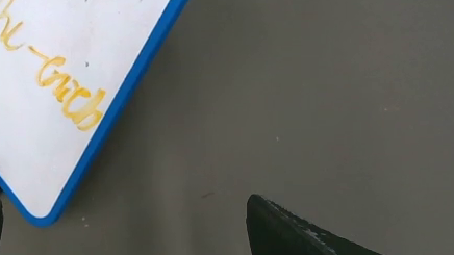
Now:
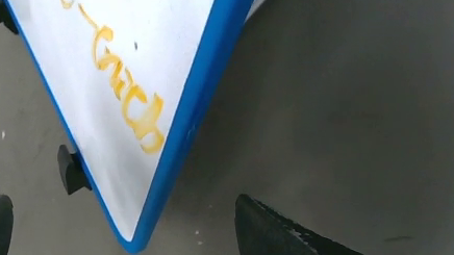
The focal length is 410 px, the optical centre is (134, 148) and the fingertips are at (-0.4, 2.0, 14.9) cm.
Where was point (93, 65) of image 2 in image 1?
[36, 84]
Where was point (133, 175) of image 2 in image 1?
[60, 157]
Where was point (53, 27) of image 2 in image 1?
out of view
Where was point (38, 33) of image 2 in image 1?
out of view
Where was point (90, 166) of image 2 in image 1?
[3, 170]
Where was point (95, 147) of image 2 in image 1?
[16, 150]
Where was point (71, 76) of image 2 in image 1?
[2, 99]
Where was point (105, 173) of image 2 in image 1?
[26, 167]
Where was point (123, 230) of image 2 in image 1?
[38, 210]
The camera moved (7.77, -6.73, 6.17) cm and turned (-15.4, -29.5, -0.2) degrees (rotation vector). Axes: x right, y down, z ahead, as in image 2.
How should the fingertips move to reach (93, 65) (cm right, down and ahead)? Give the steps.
In image 1: (36, 84)
Lens distortion: small
Corrected for the turn = (36, 84) rotated by (15.4, 29.5, 0.2) degrees = (255, -41)
Shift in x = 255 - 93 = 162 px
Pixels from centre = 255 - 134 = 121 px
Depth = (focal length * move right - pixels from centre * move ahead) / shift = (410 * 7.77 - 121 * 6.17) / 162 = (3185.7 - 746.57) / 162 = 2439.13 / 162 = 15.1 cm
Right of the camera = (x - centre x) * depth / focal length = (93 - 134) * 15.1 / 410 = -1.5 cm
Down from the camera = (y - centre y) * depth / focal length = (65 - 148) * 15.1 / 410 = -3.1 cm
Offset = (right, down, depth) - fingertips = (-1.5, -3.1, 15.1) - (-0.4, 2.0, 14.9) = (-1.1, -5.1, 0.2) cm
Between the fingers? no
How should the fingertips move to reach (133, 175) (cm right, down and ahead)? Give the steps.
In image 1: (60, 157)
Lens distortion: small
Corrected for the turn = (60, 157) rotated by (15.4, 29.5, 0.2) degrees = (280, 40)
Shift in x = 280 - 133 = 147 px
Pixels from centre = 280 - 134 = 146 px
Depth = (focal length * move right - pixels from centre * move ahead) / shift = (410 * 7.77 - 146 * 6.17) / 147 = (3185.7 - 900.82) / 147 = 2284.88 / 147 = 15.5 cm
Right of the camera = (x - centre x) * depth / focal length = (133 - 134) * 15.5 / 410 = 0.0 cm
Down from the camera = (y - centre y) * depth / focal length = (175 - 148) * 15.5 / 410 = 1.0 cm
Offset = (right, down, depth) - fingertips = (0.0, 1.0, 15.5) - (-0.4, 2.0, 14.9) = (0.4, -1.0, 0.6) cm
Between the fingers? maybe
